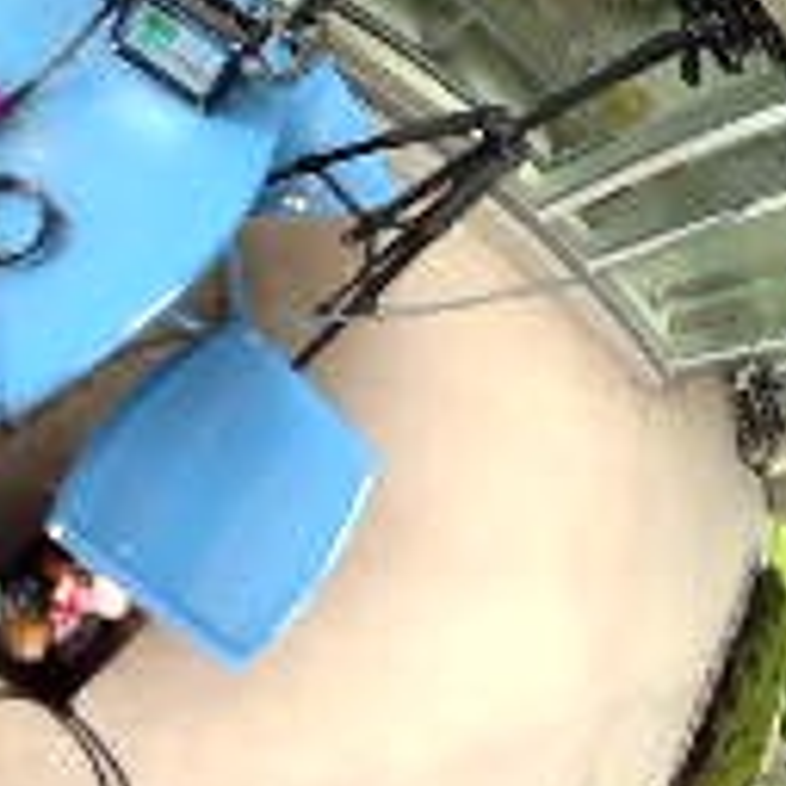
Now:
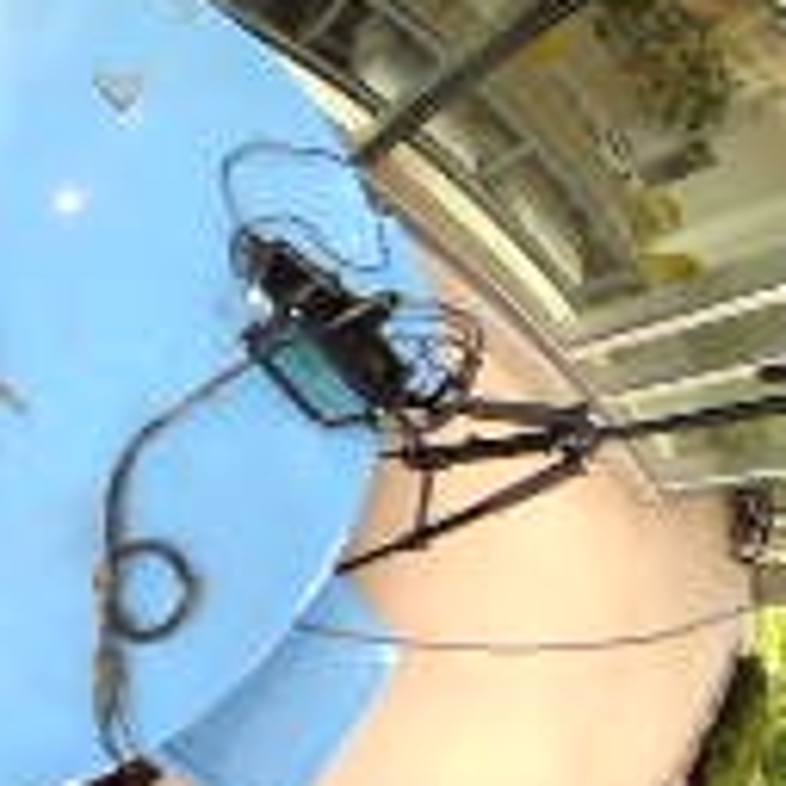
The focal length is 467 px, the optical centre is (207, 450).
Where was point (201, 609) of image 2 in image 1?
[61, 250]
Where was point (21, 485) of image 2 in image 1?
out of view
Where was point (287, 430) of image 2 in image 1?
[164, 114]
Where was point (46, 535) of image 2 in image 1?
out of view
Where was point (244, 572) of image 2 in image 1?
[113, 229]
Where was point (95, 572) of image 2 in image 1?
out of view
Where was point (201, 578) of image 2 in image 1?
[61, 219]
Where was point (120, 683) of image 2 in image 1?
out of view
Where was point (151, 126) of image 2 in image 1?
out of view
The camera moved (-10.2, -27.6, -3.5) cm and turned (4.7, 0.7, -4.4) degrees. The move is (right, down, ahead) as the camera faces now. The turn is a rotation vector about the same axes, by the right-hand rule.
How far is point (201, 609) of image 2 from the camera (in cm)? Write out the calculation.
Same point in image 1: (61, 250)
Lens distortion: too large to triangulate
Depth by eye ≈ 39.7 cm
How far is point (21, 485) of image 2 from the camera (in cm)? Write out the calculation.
Same point in image 1: out of view, so can't triangulate
Depth by eye ≈ 35.4 cm
